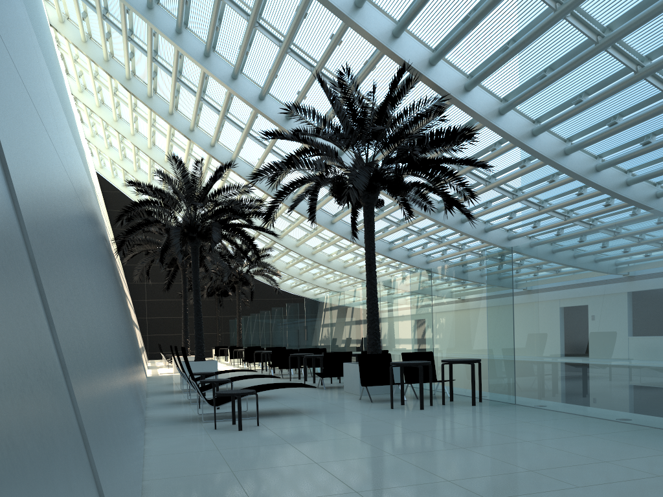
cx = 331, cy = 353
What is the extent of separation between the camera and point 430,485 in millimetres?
4616

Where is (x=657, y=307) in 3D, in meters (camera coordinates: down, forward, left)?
(-0.55, 6.79, -3.92)

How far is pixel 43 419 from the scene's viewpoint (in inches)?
74.0

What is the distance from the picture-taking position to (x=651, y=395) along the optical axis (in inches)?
272

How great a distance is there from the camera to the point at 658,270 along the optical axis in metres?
6.75

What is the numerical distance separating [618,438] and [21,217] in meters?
6.17

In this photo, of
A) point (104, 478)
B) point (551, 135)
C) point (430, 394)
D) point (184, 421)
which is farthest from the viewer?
point (551, 135)

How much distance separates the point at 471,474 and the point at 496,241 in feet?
53.0

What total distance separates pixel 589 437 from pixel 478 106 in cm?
877

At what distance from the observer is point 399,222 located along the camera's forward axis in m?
22.3

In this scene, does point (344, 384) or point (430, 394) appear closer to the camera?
point (430, 394)

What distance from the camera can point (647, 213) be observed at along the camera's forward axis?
6.88m

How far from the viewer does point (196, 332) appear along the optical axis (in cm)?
1674

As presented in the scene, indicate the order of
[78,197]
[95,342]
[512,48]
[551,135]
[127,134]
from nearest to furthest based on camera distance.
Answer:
[95,342]
[78,197]
[512,48]
[551,135]
[127,134]

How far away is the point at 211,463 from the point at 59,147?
12.9ft

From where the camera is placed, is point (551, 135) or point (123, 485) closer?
point (123, 485)

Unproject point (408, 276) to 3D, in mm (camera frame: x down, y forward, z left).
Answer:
(-1815, 13217, -1796)

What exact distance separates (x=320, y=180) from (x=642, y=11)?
19.9 ft

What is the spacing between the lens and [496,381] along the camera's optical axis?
939 cm

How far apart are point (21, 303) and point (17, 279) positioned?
0.11 meters

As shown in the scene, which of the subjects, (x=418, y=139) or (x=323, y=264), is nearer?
(x=418, y=139)

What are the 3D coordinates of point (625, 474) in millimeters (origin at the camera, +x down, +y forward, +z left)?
(1020, 4774, -2483)

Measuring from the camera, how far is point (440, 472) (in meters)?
5.01
